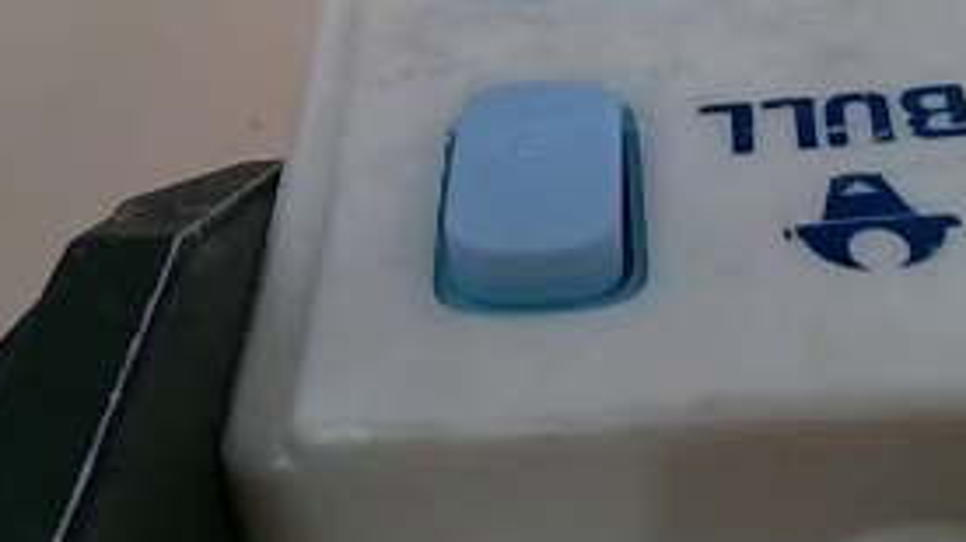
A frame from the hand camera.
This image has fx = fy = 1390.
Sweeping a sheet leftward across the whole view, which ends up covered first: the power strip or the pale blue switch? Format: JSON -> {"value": "the power strip"}
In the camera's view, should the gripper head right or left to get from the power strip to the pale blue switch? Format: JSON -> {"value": "left"}
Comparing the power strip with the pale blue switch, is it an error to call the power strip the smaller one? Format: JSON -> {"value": "yes"}
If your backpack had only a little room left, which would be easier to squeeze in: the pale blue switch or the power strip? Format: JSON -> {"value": "the pale blue switch"}
